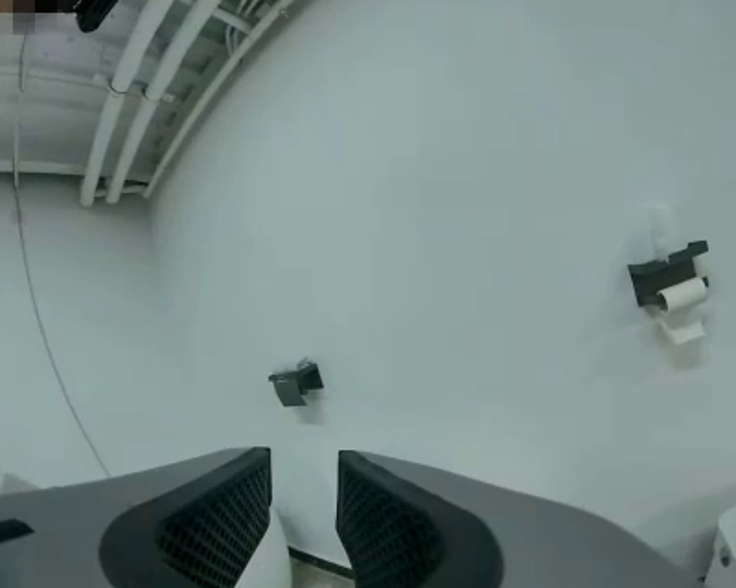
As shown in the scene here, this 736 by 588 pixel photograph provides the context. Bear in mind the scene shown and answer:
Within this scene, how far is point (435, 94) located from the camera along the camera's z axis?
27.97 inches

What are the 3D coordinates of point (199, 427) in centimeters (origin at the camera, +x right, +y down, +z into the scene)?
(-105.7, 86.7, 146.1)

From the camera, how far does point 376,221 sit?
828 millimetres

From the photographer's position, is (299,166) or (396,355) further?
(299,166)

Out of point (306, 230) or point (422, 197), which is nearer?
point (422, 197)

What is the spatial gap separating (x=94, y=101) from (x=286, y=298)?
1.749 m

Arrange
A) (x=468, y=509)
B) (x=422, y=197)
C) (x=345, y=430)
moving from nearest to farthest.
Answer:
(x=468, y=509), (x=422, y=197), (x=345, y=430)

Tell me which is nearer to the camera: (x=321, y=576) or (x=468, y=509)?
(x=468, y=509)

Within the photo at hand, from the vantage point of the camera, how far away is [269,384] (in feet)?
3.607

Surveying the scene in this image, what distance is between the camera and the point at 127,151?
1.124m

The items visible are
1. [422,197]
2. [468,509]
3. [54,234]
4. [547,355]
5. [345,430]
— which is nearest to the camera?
[468,509]

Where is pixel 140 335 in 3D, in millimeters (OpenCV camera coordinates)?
(-1402, 244, 1365)

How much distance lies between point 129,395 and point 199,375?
0.462 m

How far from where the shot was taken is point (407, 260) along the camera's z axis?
792 mm

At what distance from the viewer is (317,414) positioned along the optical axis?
0.987 meters

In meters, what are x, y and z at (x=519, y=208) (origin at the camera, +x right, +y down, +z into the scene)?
(0.366, -0.203, 0.649)

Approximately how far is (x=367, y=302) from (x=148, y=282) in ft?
5.250

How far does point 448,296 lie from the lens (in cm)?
74.8

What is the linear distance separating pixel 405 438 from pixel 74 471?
66.38 inches

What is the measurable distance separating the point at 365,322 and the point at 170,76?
139.0cm

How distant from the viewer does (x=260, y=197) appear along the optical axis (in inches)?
41.35

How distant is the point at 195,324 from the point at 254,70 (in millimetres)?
1346

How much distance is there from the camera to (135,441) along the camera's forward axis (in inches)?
44.19
